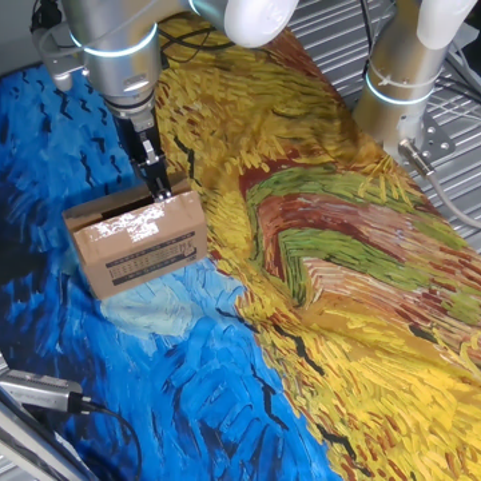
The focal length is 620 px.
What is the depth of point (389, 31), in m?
1.006
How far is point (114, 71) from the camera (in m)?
0.721
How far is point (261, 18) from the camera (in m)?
0.641
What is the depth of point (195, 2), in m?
0.667
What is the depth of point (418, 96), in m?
1.088
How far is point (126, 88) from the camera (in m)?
0.749
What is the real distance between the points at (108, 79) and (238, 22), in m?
0.186
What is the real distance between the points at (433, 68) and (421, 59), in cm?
4.2
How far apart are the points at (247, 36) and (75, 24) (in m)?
0.190
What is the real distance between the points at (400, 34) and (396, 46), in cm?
2.4
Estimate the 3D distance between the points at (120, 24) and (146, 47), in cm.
5.6
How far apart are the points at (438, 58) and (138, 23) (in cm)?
55.8
